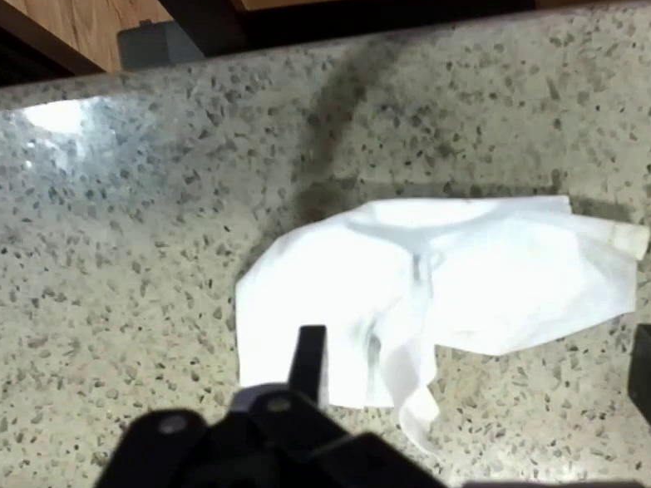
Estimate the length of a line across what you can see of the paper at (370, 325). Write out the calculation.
True span ≈ 14.0 cm
Edge pixels: (236, 328), (600, 322)
Span in pixels = √((600 − 236)² + (328 − 322)²) = 364 px
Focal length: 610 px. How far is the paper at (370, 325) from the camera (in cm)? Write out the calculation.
Depth = focal length × true span / span in pixels = 610 × 14.0 / 364 = 23.5 cm
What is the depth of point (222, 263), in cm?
23.5
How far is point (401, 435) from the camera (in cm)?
24.3
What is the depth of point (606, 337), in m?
0.241
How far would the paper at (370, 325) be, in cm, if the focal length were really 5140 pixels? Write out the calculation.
Depth = focal length × true span / span in pixels = 5140 × 14.0 / 364 = 197.7 cm
